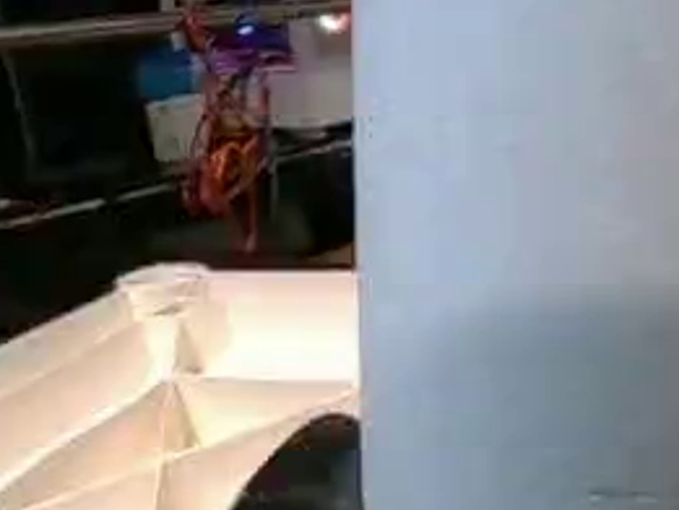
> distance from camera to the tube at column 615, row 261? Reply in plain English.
Maybe 72 millimetres.
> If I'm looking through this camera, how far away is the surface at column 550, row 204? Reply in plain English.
It's 72 millimetres away.
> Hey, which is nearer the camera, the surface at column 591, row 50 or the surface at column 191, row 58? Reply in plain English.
The surface at column 591, row 50 sits closer.
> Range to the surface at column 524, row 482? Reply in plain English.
Roughly 77 millimetres.
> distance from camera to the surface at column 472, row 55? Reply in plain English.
Maybe 74 millimetres.
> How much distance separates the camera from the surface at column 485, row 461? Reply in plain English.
It's about 78 millimetres away.
